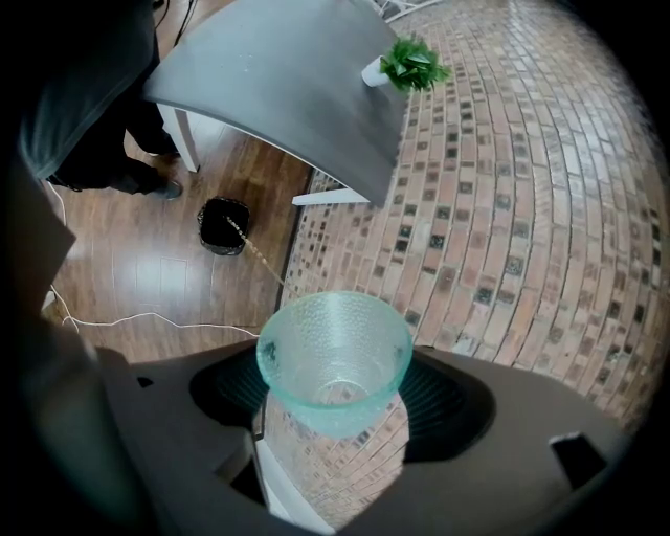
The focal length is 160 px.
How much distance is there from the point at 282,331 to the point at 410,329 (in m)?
0.52

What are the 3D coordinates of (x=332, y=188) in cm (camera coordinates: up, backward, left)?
(44.6, -90.1, 2.3)

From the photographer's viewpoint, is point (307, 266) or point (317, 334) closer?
point (317, 334)

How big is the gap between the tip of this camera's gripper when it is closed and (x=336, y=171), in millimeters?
460

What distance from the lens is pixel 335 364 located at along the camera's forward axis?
4.17 inches

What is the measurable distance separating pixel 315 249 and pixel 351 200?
0.36 m

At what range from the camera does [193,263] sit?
31.93 inches

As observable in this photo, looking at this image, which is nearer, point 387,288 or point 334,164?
point 334,164

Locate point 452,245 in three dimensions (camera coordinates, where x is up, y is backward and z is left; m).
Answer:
(0.053, -0.418, -0.355)

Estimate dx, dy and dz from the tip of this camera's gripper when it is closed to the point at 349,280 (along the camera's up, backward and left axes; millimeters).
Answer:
(-24, -599, -65)

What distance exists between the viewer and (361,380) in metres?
0.10

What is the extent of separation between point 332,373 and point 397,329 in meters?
0.07

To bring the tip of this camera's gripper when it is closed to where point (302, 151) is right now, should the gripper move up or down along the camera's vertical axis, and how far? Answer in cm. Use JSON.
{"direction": "up", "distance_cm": 34.0}

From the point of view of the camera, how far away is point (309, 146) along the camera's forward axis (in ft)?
1.17

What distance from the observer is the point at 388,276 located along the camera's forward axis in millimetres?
567

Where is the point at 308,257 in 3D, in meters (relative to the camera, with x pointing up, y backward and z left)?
(0.037, -0.967, 0.172)

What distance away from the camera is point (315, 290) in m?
0.88

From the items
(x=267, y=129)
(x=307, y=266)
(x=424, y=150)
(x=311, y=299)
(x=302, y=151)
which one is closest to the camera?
(x=311, y=299)

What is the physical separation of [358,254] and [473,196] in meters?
0.48

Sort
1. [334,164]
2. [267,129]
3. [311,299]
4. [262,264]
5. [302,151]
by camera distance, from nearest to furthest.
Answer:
[311,299] → [267,129] → [302,151] → [334,164] → [262,264]

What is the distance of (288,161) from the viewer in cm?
100.9

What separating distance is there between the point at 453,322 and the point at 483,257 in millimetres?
208

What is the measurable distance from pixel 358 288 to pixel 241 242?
631mm

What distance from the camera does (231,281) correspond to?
0.99 meters

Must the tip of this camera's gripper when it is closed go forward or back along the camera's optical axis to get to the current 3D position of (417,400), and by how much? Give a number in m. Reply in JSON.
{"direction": "back", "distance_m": 0.047}

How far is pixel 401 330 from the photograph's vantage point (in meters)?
0.08

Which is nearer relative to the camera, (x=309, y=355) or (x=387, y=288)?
(x=309, y=355)
